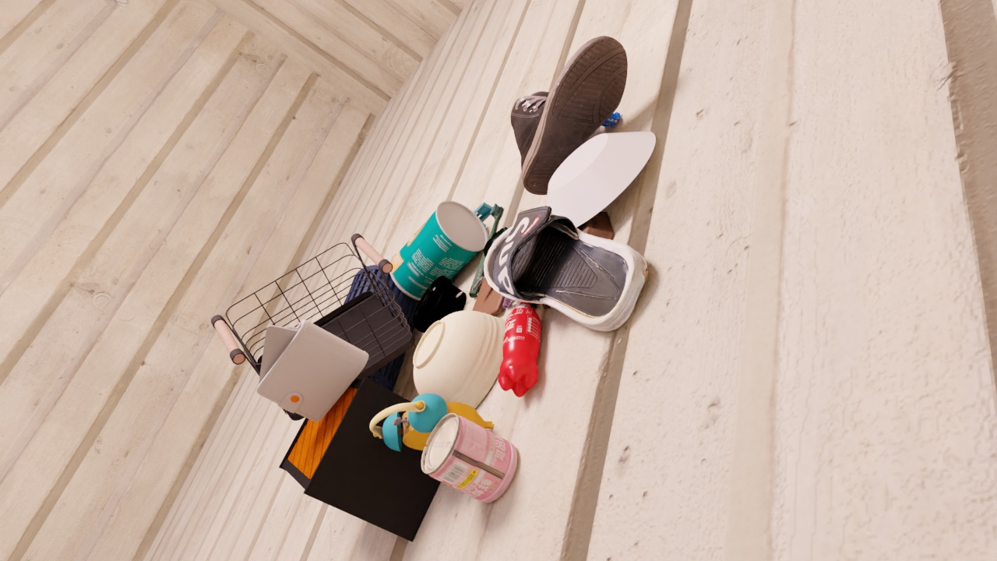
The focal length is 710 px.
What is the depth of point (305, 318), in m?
0.953
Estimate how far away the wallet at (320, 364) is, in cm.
83.6
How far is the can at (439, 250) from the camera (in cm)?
117.3
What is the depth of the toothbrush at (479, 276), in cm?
111.6
